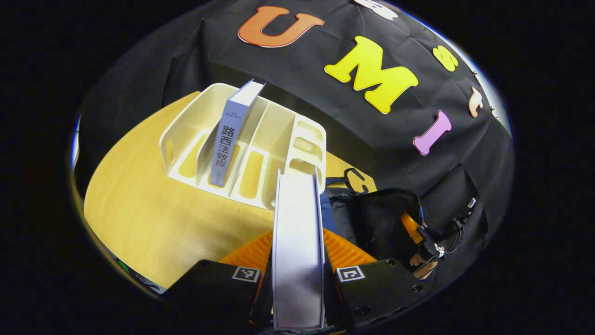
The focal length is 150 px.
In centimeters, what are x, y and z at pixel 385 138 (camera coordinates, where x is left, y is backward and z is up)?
(-44.2, -62.4, 17.4)

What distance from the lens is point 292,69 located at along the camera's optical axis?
1.466 ft

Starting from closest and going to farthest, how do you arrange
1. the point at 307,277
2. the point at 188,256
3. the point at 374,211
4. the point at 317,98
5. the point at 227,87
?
the point at 307,277 < the point at 188,256 < the point at 227,87 < the point at 374,211 < the point at 317,98

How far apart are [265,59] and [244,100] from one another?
1.439 feet

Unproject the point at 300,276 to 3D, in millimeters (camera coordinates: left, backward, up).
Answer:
(-3, -79, -87)

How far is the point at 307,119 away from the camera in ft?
1.296

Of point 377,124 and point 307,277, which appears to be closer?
point 307,277

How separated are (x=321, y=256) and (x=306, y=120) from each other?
1.243ft

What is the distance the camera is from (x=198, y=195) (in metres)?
0.278

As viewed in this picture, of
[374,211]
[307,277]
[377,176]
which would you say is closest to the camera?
[307,277]

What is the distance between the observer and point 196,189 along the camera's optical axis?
284 millimetres

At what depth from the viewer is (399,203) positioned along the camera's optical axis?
38.5 centimetres

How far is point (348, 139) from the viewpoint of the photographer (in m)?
0.663

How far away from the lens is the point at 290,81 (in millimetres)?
484

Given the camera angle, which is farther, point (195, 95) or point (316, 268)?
point (195, 95)

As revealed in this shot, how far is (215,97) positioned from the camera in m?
0.304

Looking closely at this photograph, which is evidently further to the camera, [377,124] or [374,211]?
[377,124]

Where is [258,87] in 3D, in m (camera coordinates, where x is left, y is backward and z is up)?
(0.079, -0.252, 0.193)

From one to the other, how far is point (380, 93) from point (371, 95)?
43 mm

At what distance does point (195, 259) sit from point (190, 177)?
8.52 inches

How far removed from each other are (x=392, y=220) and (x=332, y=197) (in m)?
0.235

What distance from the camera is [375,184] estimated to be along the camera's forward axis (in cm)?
86.5

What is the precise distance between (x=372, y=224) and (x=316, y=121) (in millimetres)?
517
